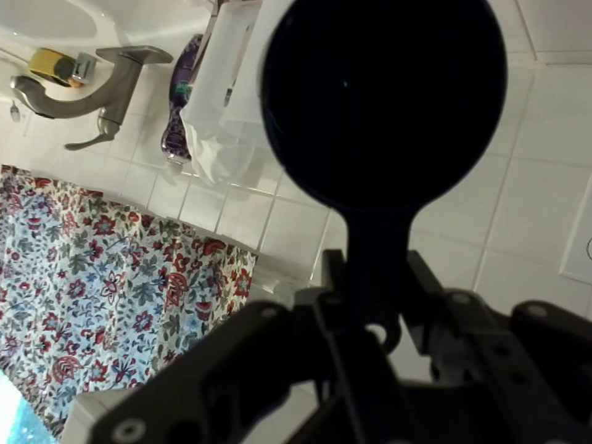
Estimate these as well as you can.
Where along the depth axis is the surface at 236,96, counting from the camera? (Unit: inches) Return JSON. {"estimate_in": 14.1}
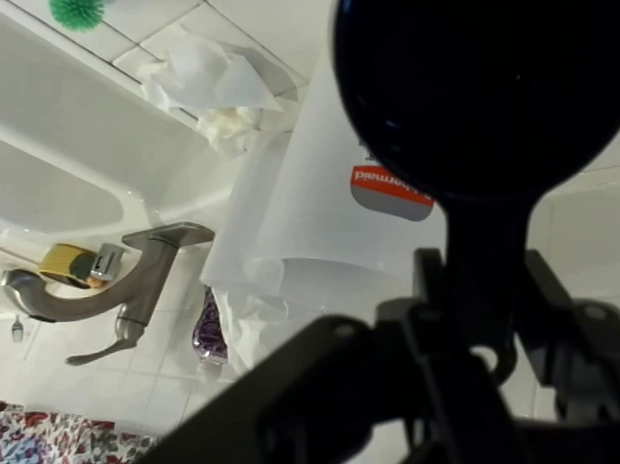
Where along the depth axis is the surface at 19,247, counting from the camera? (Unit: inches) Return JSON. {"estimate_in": 53.2}
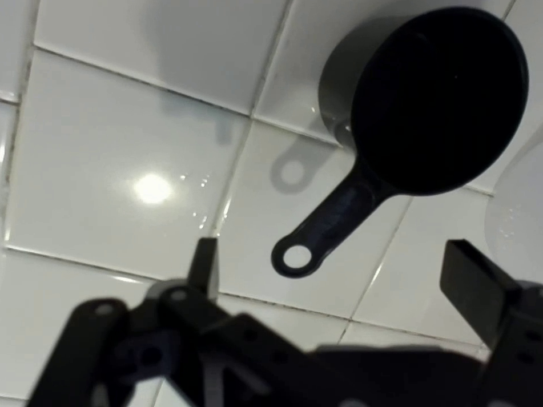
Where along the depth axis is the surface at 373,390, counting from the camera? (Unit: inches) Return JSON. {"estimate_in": 3.2}
